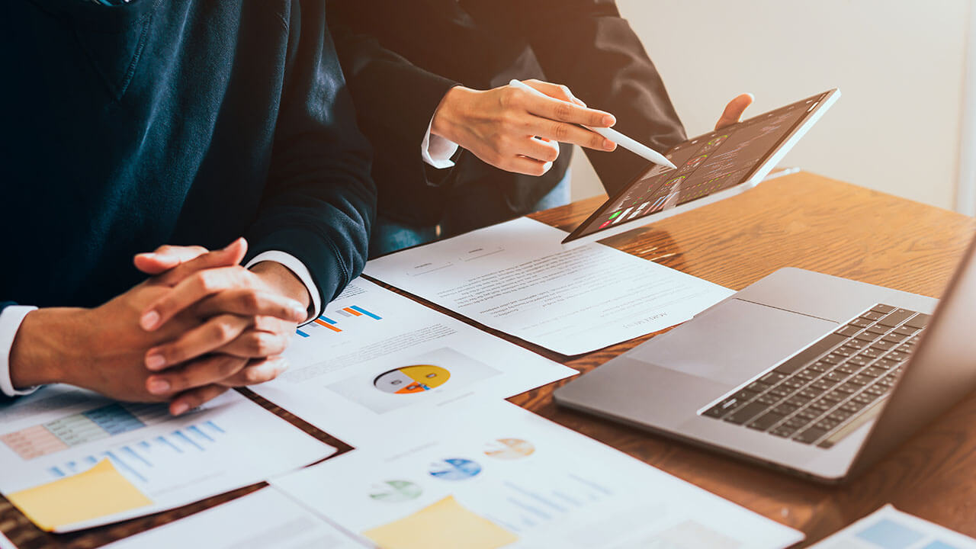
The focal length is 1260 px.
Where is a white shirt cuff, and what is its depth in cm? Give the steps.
Position in the image: (298, 273)
Endpoints: (267, 251), (321, 304)
Apparent size = √((321 − 267)² + (304 − 251)²) = 76 px
True size ≈ 6.4 cm
Depth = focal length × true size / apparent size = 1260 × 6.4 / 76 = 106.1 cm
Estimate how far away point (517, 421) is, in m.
0.906
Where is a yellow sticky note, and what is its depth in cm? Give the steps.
Position in the image: (79, 497)
Endpoints: (17, 507), (138, 489)
Apparent size = √((138 − 17)² + (507 − 489)²) = 122 px
True size ≈ 8.0 cm
Depth = focal length × true size / apparent size = 1260 × 8.0 / 122 = 82.6 cm
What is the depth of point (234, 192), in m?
1.220
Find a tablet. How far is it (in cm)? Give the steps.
Position in the image: (704, 170)
Endpoints: (564, 244), (839, 96)
Apparent size = √((839 − 564)² + (244 − 96)²) = 312 px
True size ≈ 28.5 cm
Depth = focal length × true size / apparent size = 1260 × 28.5 / 312 = 115.1 cm
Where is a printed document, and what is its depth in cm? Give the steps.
Position in the image: (547, 285)
Endpoints: (368, 261), (731, 294)
Apparent size = √((731 − 368)² + (294 − 261)²) = 364 px
True size ≈ 33.3 cm
Depth = focal length × true size / apparent size = 1260 × 33.3 / 364 = 115.3 cm
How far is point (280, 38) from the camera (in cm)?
119.4
